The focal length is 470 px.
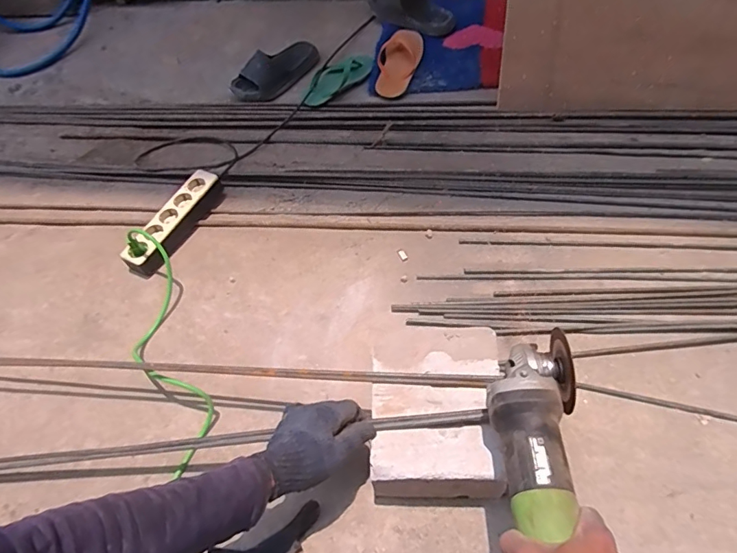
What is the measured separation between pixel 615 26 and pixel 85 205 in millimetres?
1245

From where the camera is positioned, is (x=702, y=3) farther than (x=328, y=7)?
No

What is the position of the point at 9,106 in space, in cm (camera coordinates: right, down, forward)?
(-107.1, -50.9, 139.6)

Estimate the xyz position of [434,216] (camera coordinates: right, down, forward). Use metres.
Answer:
(0.130, -0.119, 0.925)

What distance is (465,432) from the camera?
1.842 feet

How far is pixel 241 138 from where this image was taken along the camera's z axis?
3.785ft

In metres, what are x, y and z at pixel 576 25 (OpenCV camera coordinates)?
(0.460, -0.555, 1.032)

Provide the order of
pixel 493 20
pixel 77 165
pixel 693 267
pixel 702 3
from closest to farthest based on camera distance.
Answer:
1. pixel 693 267
2. pixel 702 3
3. pixel 77 165
4. pixel 493 20

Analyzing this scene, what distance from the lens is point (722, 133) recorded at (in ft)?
3.334

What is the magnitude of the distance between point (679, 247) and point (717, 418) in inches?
12.48

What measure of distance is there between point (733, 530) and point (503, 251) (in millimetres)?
496

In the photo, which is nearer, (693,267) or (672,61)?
(693,267)

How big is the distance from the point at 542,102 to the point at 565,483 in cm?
94.8

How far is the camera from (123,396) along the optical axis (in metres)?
0.748

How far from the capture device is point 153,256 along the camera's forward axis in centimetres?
88.7

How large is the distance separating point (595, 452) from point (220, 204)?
0.824 metres

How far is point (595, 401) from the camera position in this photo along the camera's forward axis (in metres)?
0.668

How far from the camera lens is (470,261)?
0.849 meters

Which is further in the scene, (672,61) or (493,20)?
(493,20)

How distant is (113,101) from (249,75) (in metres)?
0.457

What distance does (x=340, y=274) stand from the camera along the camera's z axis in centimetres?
86.6

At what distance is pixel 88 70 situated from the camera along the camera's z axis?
4.772ft

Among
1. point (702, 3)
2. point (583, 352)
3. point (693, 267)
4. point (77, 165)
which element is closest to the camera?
point (583, 352)
